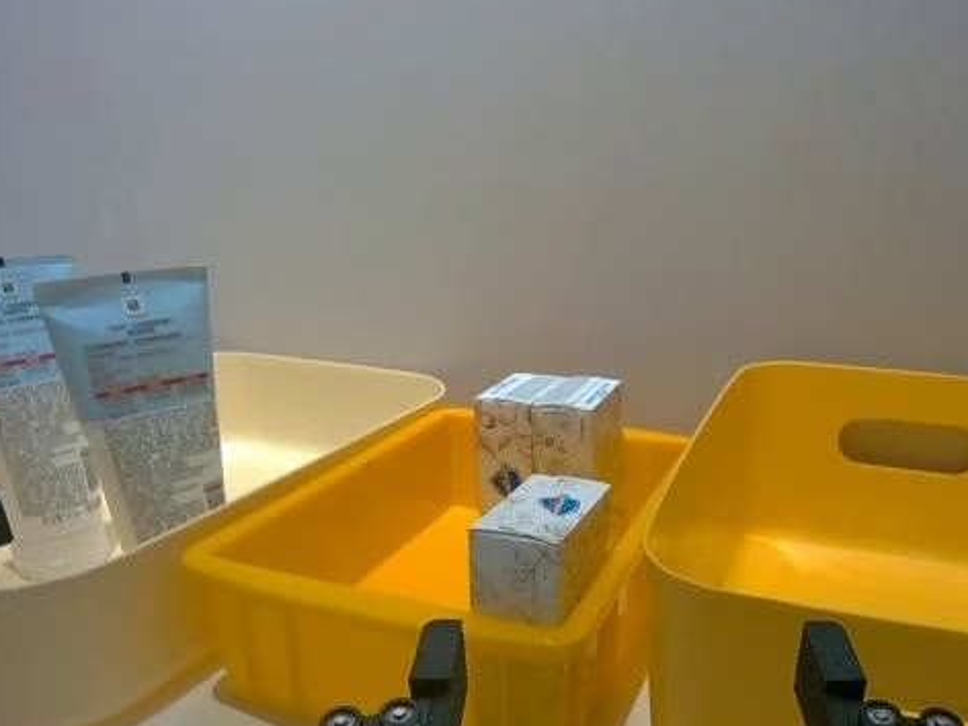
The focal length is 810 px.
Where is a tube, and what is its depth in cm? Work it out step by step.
Location: (132, 335)
Edges: (81, 417), (211, 373)
Apparent size = sqrt((211 - 81)^2 + (417 - 373)^2) = 137 px
Real size ≈ 6.1 cm
Distance = focal length * real size / apparent size = 810 * 6.1 / 137 = 36.1 cm
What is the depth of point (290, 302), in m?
0.614
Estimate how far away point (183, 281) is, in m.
0.388
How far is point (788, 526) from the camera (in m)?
0.512
